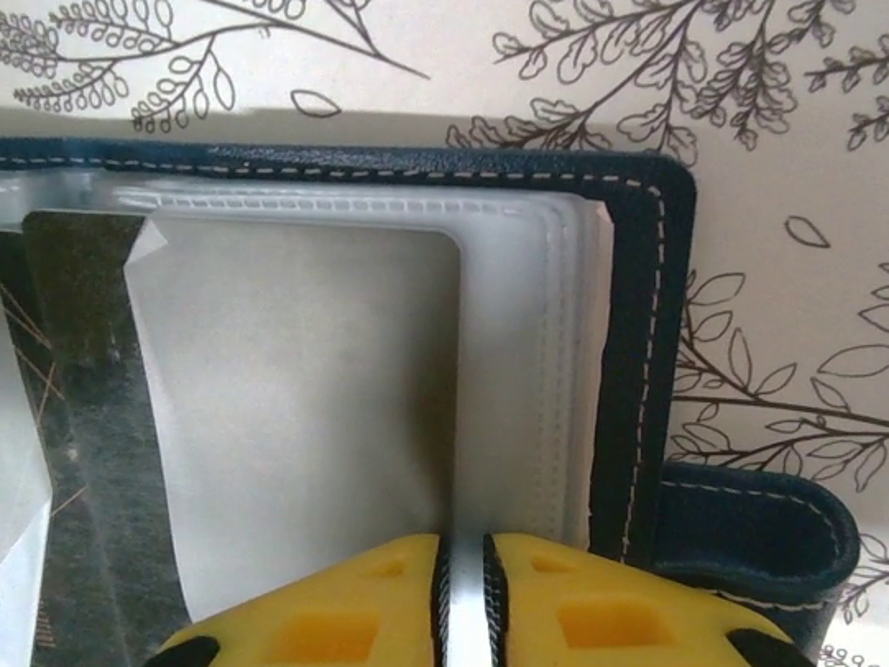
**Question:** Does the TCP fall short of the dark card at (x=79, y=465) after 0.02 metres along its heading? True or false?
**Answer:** false

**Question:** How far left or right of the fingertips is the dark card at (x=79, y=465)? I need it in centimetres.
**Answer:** left 5.7 centimetres

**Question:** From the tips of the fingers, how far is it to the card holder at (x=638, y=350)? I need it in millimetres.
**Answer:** 41 millimetres

